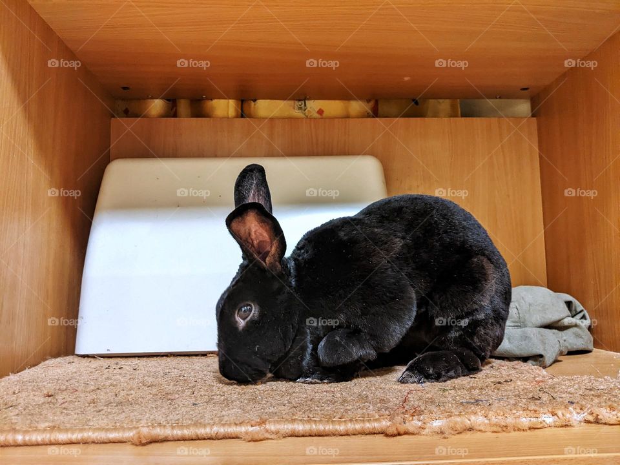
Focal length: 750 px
Q: How much is the distance from the black rabbit at (x=361, y=291) to the gray cloth at (x=544, y=326) (cm)? Format: JSON
A: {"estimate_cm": 35.2}
Q: Work out how far the black rabbit at (x=361, y=291) is from the camera's viewpoint. Answer in cm. Format: JSON
A: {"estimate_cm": 89.4}
Q: Need depth of the gray cloth at (x=544, y=326) from the camera. Answer in cm. Format: JSON
A: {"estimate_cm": 109.5}
Q: What's the camera's distance to the spot at pixel (x=227, y=68) (cm)? Format: JSON
A: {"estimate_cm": 114.1}
Q: how far apart the spot at pixel (x=46, y=144) and the spot at pixel (x=15, y=204)
Answer in cm. Format: JSON
A: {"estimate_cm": 11.4}
Q: Could you work out the distance between the spot at pixel (x=227, y=68) and the spot at pixel (x=292, y=194) (cm)? Format: JSON
A: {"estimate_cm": 21.5}
Q: The spot at pixel (x=292, y=194) and the spot at pixel (x=15, y=204): which one is nearer to the camera? Format: JSON
A: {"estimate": "spot at pixel (x=15, y=204)"}
